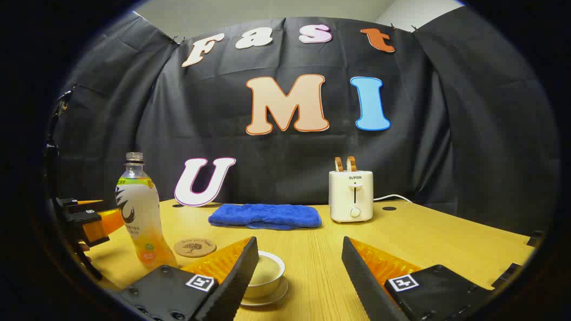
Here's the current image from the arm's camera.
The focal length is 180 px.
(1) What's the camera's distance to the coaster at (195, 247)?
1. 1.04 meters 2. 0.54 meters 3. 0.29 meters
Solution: 3
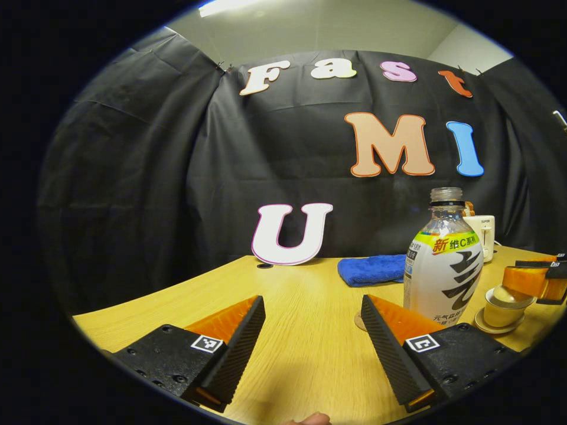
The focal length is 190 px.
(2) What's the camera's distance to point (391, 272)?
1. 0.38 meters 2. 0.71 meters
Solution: 1
